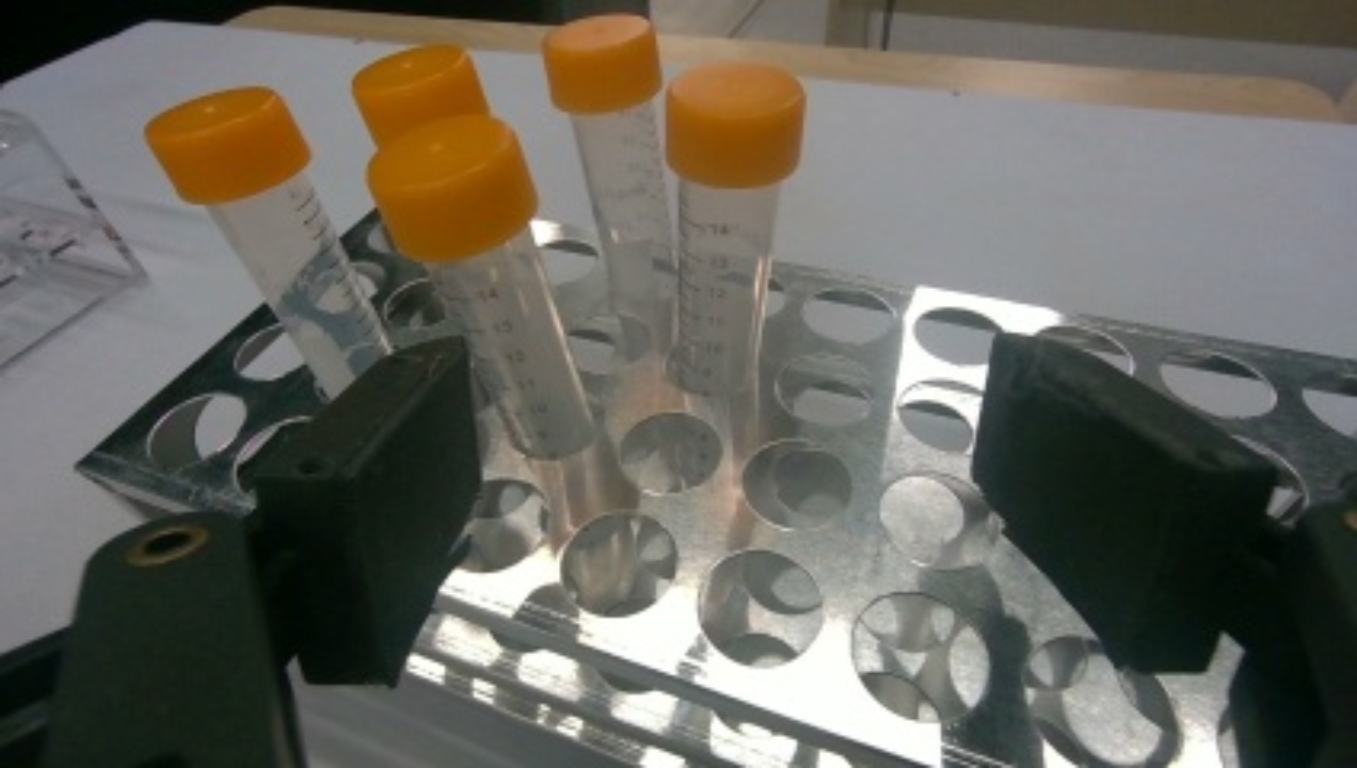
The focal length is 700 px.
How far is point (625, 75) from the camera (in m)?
0.122
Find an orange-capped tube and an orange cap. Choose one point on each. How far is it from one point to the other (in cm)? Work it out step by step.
Orange-capped tube: pixel (449, 184), depth ≈ 8.7 cm
Orange cap: pixel (228, 145), depth ≈ 10.5 cm
Gap in the image plane ≈ 4.1 cm
Depth gap = 10.5 - 8.7 = 1.8 cm
Straight-line distance = sqrt(gap in the image plane^2 + depth gap^2) = sqrt(4.1^2 + 1.8^2) = 4.5 cm
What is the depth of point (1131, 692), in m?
0.089
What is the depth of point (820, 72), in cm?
45.6
